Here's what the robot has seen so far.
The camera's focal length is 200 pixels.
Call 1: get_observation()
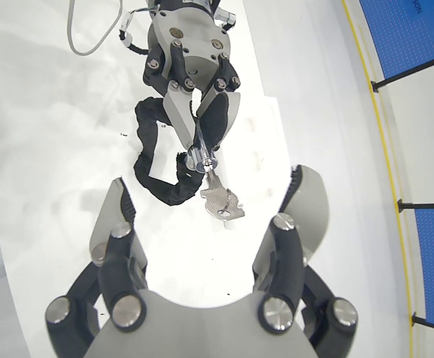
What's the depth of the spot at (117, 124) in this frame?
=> 0.36m
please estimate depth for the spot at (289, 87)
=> 1.48m
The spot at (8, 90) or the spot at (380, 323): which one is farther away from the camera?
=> The spot at (380, 323)
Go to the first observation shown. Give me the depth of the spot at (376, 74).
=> 2.20m
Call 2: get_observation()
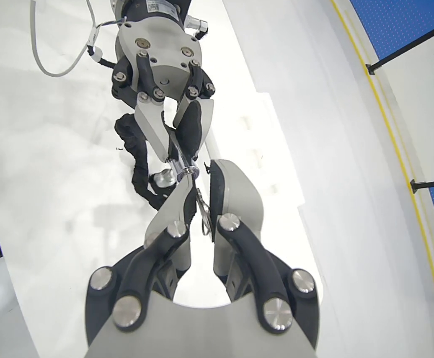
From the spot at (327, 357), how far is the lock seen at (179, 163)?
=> 1.84m
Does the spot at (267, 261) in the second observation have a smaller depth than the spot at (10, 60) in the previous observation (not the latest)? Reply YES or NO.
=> YES
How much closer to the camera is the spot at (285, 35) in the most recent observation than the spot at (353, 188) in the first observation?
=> 0.28m
